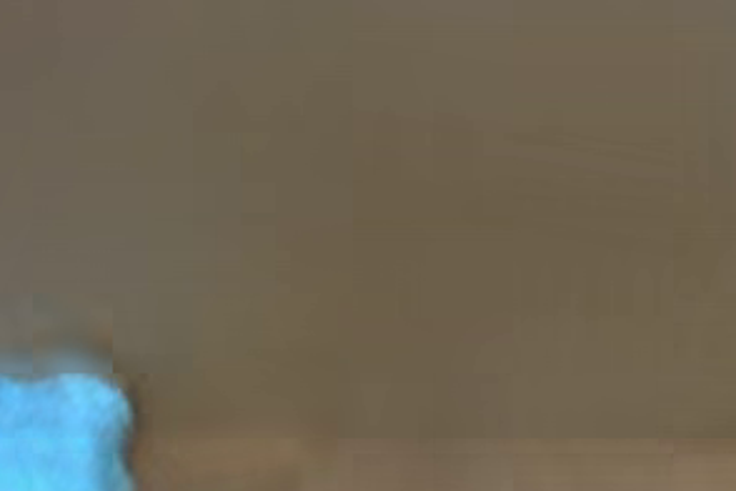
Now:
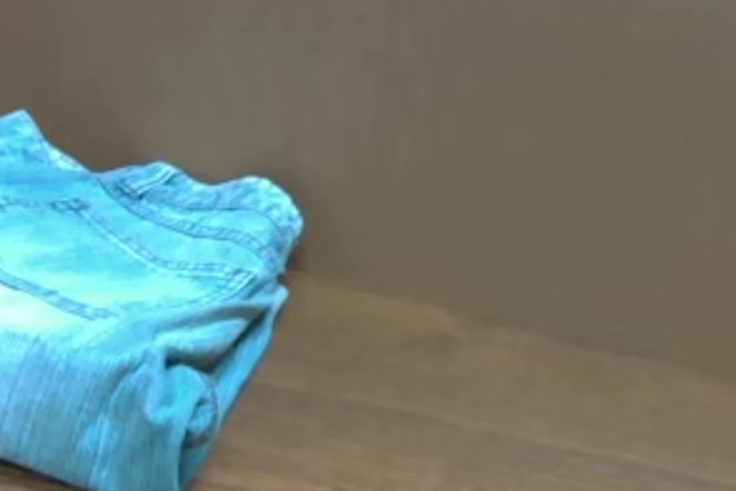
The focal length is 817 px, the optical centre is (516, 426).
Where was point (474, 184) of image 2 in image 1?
[286, 332]
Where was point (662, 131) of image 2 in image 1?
[455, 258]
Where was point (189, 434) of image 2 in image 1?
out of view
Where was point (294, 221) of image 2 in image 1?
[119, 411]
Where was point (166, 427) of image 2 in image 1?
out of view
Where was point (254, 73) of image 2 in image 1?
[33, 280]
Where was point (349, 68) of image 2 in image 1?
[126, 260]
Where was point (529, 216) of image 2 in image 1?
[349, 349]
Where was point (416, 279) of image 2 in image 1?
[260, 416]
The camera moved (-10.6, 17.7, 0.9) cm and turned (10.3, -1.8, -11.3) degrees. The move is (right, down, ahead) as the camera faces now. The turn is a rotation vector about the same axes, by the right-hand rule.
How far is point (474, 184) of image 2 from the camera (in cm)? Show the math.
Match in image 1: (286, 332)
Lens distortion: small
Corrected for the turn = (286, 332) rotated by (-10.3, 1.8, 11.3) degrees = (323, 439)
Disparity in y = 439 - 184 = 255 px
Pixels from centre = 439 - 426 = 13 px
Depth = (focal length * move down - pixels from centre * move ahead) / disparity = (817 * 17.7 - 13 * 0.9) / 255 = (14460.9 - 11.7) / 255 = 14449.2 / 255 = 56.7 cm
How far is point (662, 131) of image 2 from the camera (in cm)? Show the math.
Match in image 1: (455, 258)
Lens distortion: small
Corrected for the turn = (455, 258) rotated by (-10.3, 1.8, 11.3) degrees = (501, 400)
Disparity in y = 400 - 131 = 269 px
Pixels from centre = 400 - 426 = -26 px
Depth = (focal length * move down - pixels from centre * move ahead) / disparity = (817 * 17.7 - (-26) * 0.9) / 269 = (14460.9 - (-23.4)) / 269 = 14484.3 / 269 = 53.8 cm
